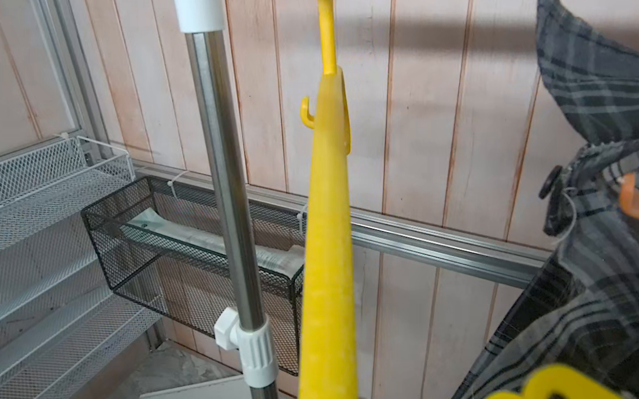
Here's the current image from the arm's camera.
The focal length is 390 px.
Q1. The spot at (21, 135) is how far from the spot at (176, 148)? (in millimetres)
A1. Looks like 219 mm.

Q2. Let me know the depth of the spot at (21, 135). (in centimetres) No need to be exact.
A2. 59 cm from the camera.

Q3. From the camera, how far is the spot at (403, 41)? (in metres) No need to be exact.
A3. I'd estimate 0.41 m.

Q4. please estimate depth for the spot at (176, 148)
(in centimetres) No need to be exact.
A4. Estimated at 61 cm.

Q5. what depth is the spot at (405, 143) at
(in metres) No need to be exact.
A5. 0.46 m from the camera.

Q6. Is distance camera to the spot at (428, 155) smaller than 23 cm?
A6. No.

